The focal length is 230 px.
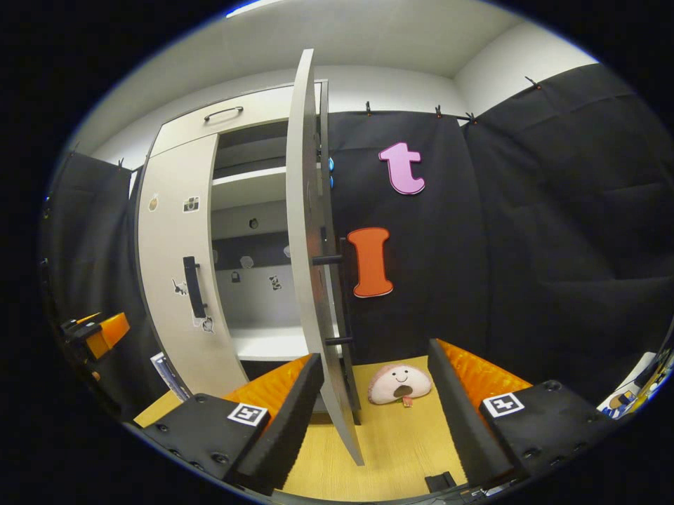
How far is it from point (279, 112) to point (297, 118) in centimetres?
22.0

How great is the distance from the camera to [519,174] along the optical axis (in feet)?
1.419

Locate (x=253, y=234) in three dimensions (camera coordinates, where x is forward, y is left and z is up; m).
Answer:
(0.484, 0.189, 0.046)

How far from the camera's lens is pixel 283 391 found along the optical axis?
91mm

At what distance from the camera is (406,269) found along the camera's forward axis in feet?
1.889

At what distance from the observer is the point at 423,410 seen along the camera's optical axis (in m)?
0.323

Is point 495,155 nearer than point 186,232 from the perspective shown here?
No

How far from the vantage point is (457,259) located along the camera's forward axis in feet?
1.886

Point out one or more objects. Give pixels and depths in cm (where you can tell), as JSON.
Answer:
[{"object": "pink plush toy", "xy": [399, 383], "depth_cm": 36.1}, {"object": "wooden floor", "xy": [396, 442]}]

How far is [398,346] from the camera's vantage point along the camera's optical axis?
0.575 m

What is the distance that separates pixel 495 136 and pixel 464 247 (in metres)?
0.430

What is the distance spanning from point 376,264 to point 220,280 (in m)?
0.396

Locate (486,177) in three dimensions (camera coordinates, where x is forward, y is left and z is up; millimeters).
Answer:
(561, -462, 280)

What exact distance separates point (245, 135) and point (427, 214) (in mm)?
499

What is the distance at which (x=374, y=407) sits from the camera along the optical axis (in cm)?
36.7

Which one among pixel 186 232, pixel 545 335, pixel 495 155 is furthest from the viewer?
pixel 495 155

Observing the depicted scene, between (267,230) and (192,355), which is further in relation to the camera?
(267,230)

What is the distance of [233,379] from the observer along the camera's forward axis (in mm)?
283
